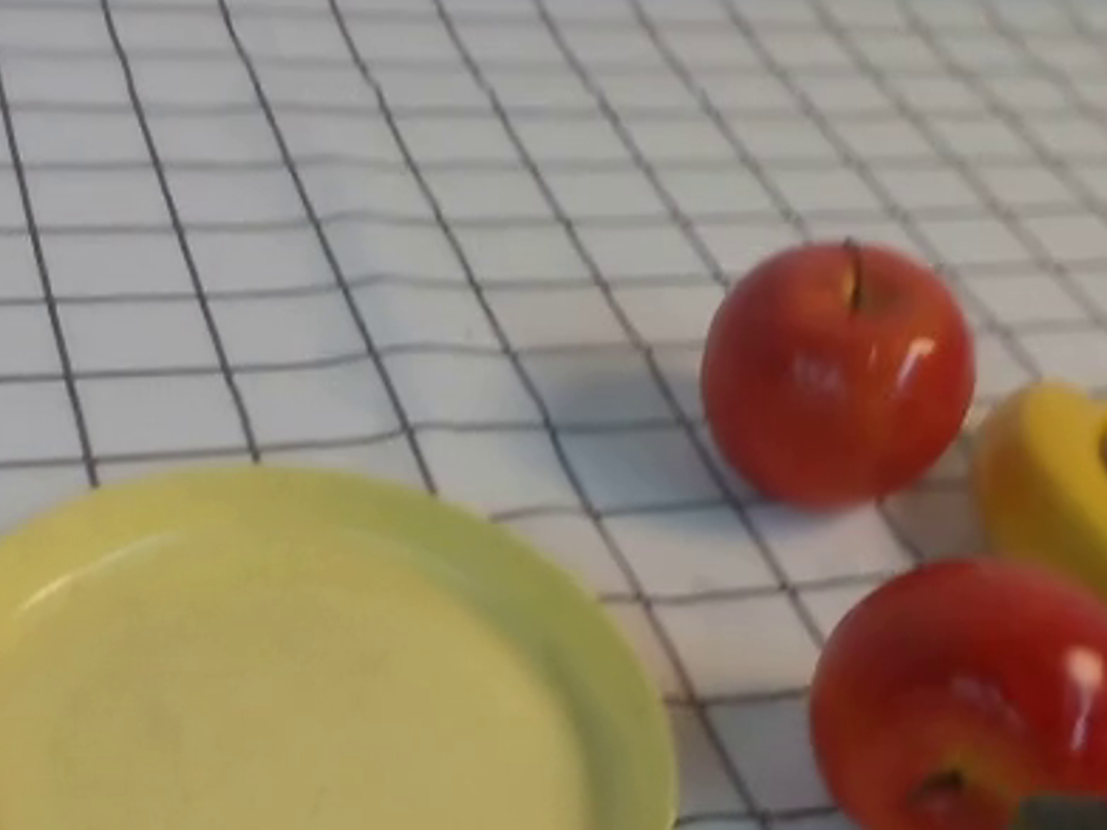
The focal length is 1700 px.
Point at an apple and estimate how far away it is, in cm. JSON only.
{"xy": [842, 364], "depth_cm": 46.5}
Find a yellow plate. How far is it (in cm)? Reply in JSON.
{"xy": [276, 760], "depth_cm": 40.4}
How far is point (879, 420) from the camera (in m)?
0.468
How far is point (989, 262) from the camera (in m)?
0.610
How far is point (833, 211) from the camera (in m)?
0.617
